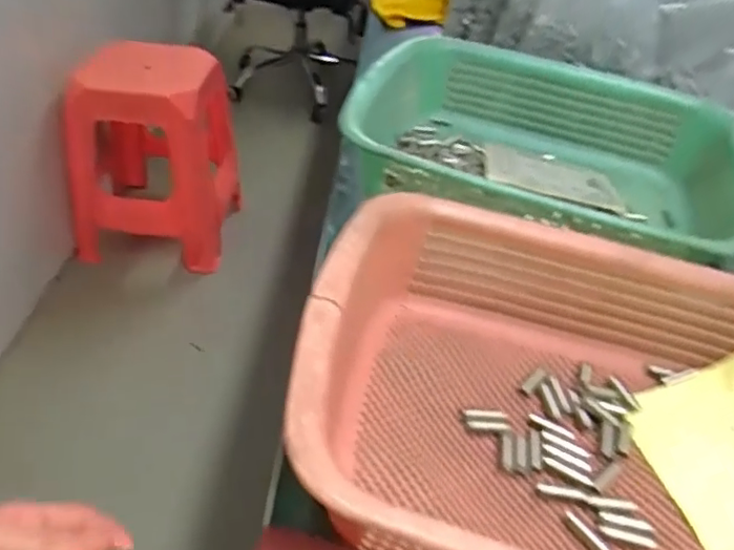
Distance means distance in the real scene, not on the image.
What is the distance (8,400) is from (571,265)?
1443 millimetres

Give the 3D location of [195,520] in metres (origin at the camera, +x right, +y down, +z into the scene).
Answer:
(-0.380, 0.543, 1.386)

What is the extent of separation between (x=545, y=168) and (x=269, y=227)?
1346mm

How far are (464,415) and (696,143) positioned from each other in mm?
326

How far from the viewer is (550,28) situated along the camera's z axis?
0.591m

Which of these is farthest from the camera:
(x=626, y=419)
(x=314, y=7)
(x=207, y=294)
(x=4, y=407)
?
(x=314, y=7)

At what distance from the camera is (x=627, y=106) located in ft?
1.875

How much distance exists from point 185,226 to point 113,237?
0.617 ft

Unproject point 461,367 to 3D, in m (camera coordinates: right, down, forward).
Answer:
(0.058, 0.057, 0.387)

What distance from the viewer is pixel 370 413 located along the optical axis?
34.3 centimetres

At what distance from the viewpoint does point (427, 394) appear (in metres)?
0.367

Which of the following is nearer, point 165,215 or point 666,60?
point 666,60

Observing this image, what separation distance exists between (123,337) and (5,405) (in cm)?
29.4

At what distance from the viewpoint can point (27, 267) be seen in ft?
4.702

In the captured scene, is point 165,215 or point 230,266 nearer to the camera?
point 165,215

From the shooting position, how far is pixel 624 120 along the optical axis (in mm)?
579

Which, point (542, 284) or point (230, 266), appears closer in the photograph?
point (542, 284)

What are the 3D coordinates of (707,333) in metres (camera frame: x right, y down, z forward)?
(0.207, 0.035, 0.390)

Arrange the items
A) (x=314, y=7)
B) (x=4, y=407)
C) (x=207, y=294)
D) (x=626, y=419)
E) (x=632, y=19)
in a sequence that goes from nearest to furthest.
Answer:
(x=626, y=419), (x=632, y=19), (x=4, y=407), (x=207, y=294), (x=314, y=7)

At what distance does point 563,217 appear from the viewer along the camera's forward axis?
16.46 inches

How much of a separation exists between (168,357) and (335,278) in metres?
1.273

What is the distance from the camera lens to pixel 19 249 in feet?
4.313

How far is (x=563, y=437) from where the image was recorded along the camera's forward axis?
355 mm
